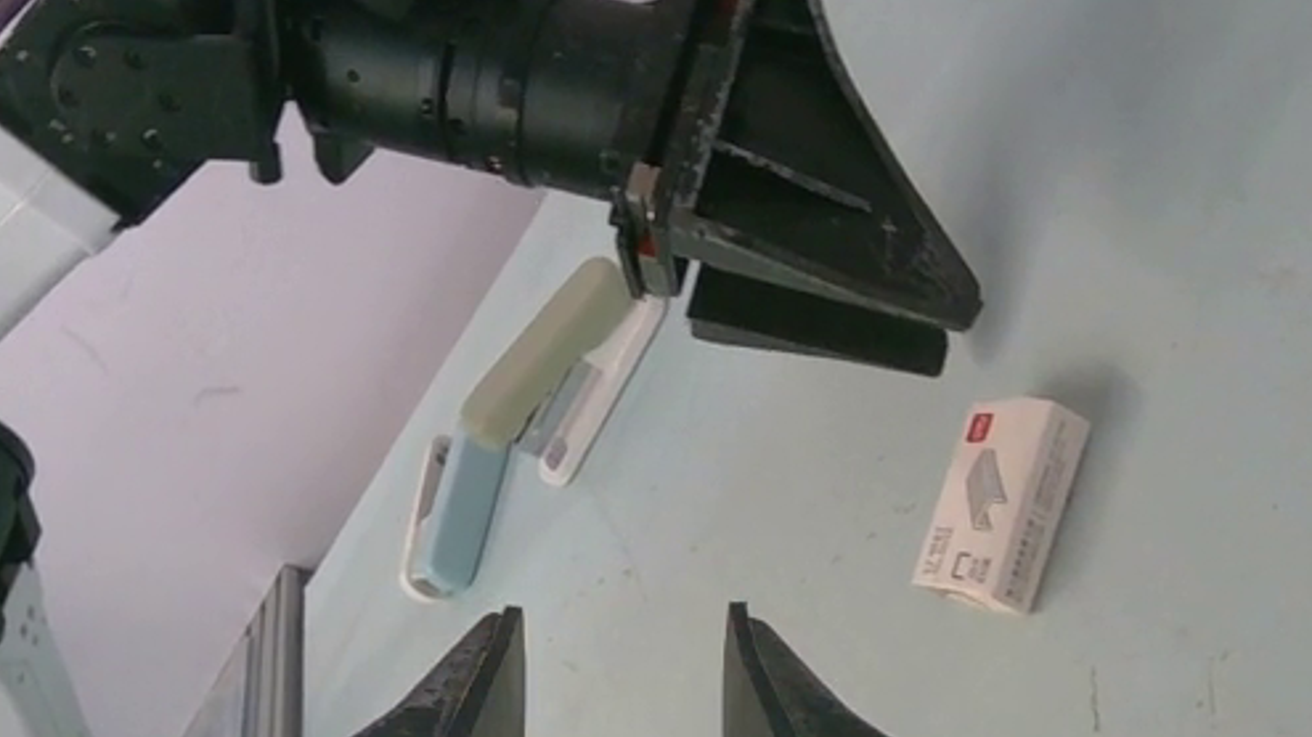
**More than 20 mm wide: is that true of the small box at (1008, 481)?**
Yes

**Tell me the distance from the viewpoint to the small box at (1008, 481). In mm, please. No need to be exact.**
Approximately 295 mm

**Sanity check: how long is the small box at (1008, 481) really in mm? No need to be exact.**
Approximately 55 mm

